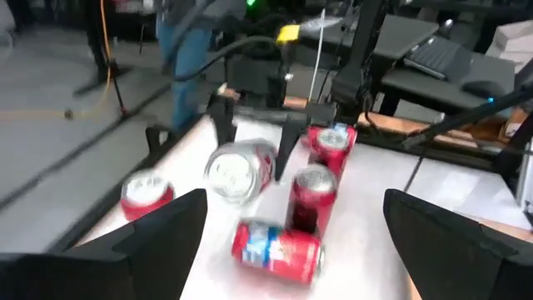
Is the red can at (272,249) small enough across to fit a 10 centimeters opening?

yes

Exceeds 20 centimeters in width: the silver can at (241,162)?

no

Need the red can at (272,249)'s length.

Looks like 12.0 centimeters.

